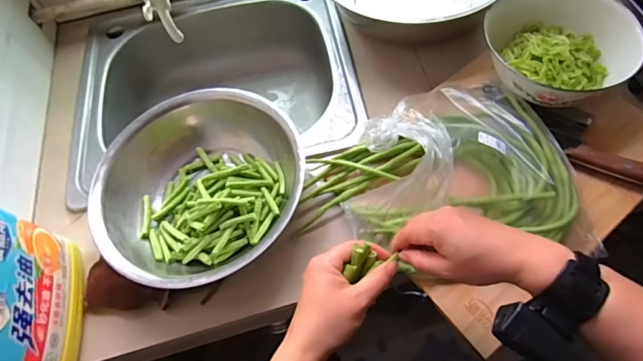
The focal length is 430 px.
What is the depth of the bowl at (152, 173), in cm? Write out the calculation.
Edge pixels: (90, 189), (302, 189)
Actual size ~ 27.0 cm
Size in the image = 302 - 90 = 212 px
Depth = focal length * actual size / size in the image = 430 * 27.0 / 212 = 54.8 cm
